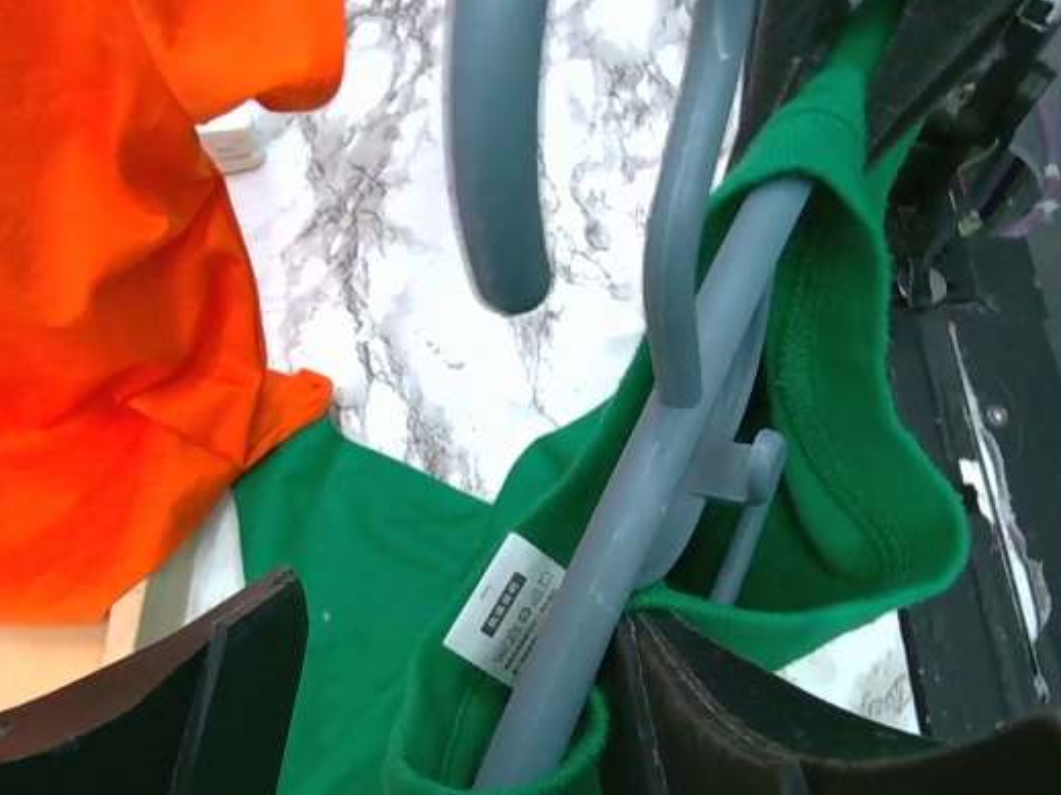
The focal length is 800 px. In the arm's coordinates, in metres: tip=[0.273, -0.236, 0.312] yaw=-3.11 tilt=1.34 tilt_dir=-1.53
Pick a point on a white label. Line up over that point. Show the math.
White label: pixel (493, 636)
Spot straight below the gripper: (453, 633)
Gap right in the picture ≈ 0.009 m
Gap up in the picture ≈ 0.000 m
Picture right, in the arm's axes = (cos(yaw), sin(yaw)) = (cos(-3.11), sin(-3.11)) = (-1.000, -0.032)
Picture up, in the arm's axes = (-sin(yaw), cos(yaw)) = (0.032, -1.000)
Move = gap right × picture right + gap up × picture up = 0.009 × (-1.000, -0.032) + 0.000 × (0.032, -1.000) = (-0.009, 0.000) m
Target = tip + move = (0.273, -0.236) + (-0.009, 0.000) = (0.264, -0.236) m
Length of the move = √((-0.009)² + 0.000²) = 0.009 m
Lined up already (within 0.02 m)? 0.009 < 0.02, so yes
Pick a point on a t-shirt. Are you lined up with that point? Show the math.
T-shirt: pixel (48, 387)
Spot straight below the gripper: (453, 633)
Gap right in the picture ≈ -0.229 m
Gap up in the picture ≈ 0.188 m
Picture right, in the arm's axes = (cos(yaw), sin(yaw)) = (cos(-3.11), sin(-3.11)) = (-1.000, -0.032)
Picture up, in the arm's axes = (-sin(yaw), cos(yaw)) = (0.032, -1.000)
Move = gap right × picture right + gap up × picture up = -0.229 × (-1.000, -0.032) + 0.188 × (0.032, -1.000) = (0.235, -0.181) m
Target = tip + move = (0.273, -0.236) + (0.235, -0.181) = (0.508, -0.417) m
Length of the move = √(0.235² + (-0.181)²) = 0.297 m
Lined up (within 0.02 m)? 0.297 ≥ 0.02, so no
